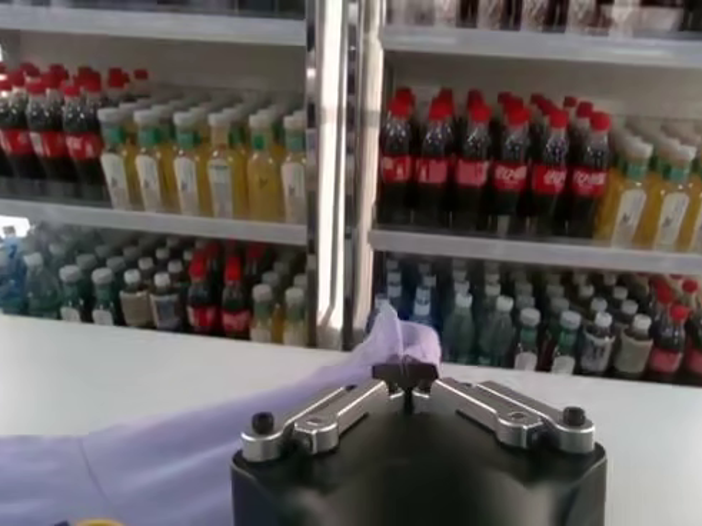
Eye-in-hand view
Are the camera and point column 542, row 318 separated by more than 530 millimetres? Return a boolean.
true
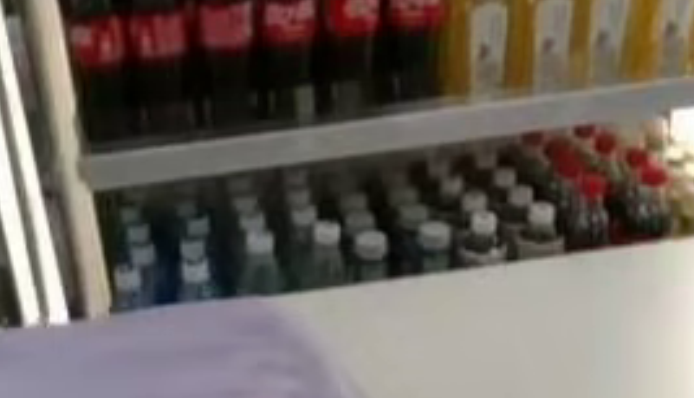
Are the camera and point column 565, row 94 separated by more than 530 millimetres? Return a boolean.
true
